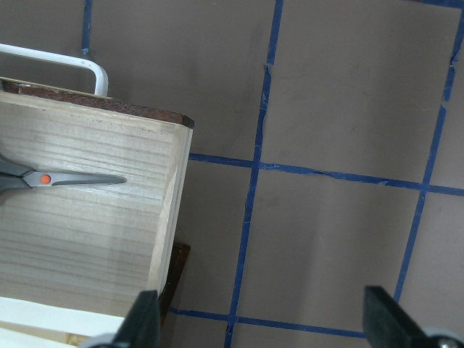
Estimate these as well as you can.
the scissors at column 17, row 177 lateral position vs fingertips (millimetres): left: 236
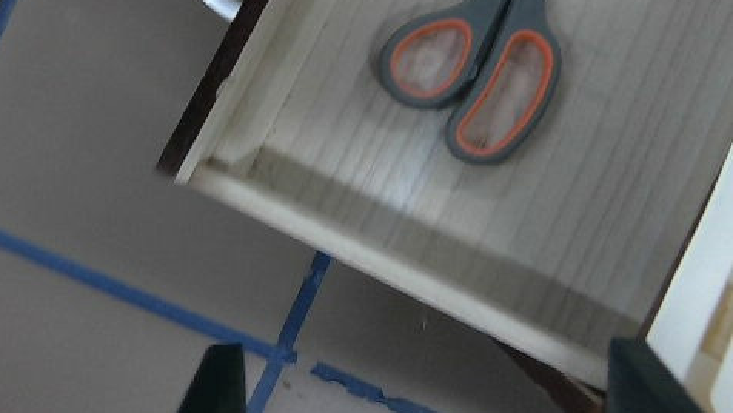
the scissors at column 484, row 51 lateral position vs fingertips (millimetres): right: 44
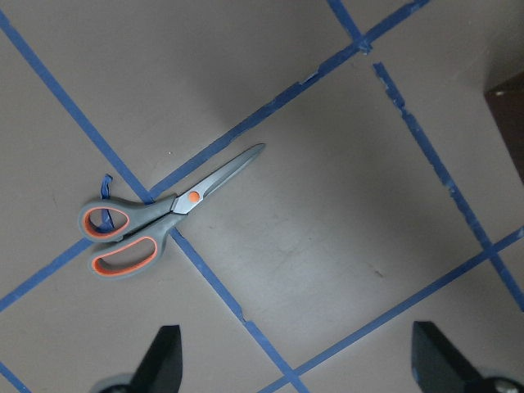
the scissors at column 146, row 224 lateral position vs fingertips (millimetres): left: 114
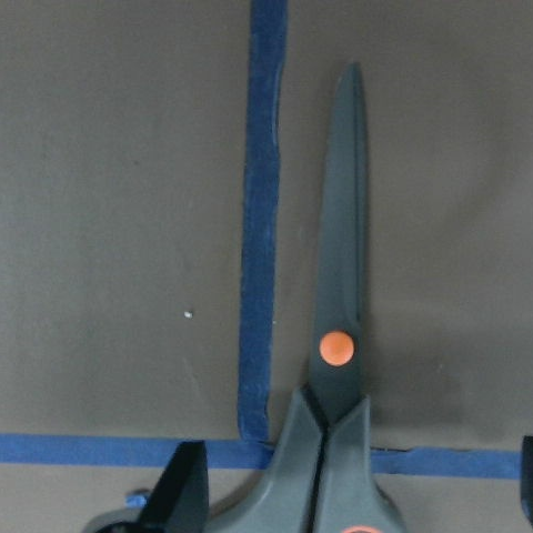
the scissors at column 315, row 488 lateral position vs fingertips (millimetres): left: 14
